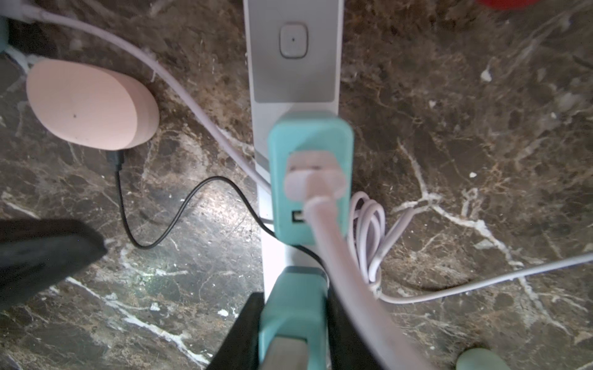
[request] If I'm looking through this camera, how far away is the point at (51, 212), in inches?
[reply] It's roughly 6.3 inches from the lens.
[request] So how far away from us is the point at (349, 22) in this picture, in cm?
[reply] Estimated at 11.5 centimetres.
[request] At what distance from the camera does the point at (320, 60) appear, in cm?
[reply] 9.3 centimetres from the camera.
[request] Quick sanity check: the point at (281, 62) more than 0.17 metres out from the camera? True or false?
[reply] False
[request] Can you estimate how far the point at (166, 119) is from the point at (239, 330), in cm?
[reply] Just about 12.6 centimetres.
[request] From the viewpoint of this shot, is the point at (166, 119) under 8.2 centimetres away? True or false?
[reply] False
